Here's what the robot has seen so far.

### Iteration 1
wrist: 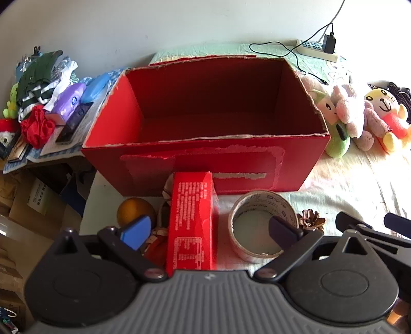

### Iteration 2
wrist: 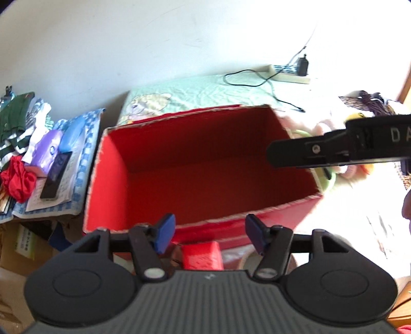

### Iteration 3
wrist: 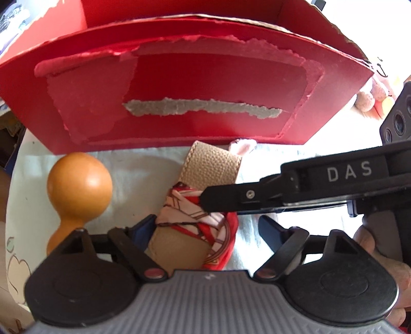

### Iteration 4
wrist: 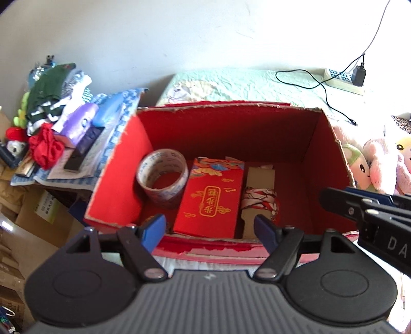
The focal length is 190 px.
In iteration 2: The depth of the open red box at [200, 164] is 16 inches.
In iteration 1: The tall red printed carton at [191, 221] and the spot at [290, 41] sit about 30 inches from each other.
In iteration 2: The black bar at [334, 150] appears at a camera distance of 3 inches.
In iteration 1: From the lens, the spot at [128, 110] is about 13 inches away.
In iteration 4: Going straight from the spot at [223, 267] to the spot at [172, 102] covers 17 inches.
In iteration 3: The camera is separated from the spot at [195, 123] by 6 inches.
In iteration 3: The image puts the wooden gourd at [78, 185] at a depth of 4 inches.
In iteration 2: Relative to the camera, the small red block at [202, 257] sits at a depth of 8 inches.
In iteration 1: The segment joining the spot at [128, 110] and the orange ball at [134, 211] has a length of 8 inches.
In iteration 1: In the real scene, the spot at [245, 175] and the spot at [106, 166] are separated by 7 inches, point to point.
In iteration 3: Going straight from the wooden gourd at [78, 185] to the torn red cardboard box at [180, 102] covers 4 inches.
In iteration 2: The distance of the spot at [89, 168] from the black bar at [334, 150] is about 22 inches.
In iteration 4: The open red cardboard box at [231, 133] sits 12 inches from the camera.
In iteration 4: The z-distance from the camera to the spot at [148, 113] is 11 inches.
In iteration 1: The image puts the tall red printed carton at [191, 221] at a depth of 8 inches.
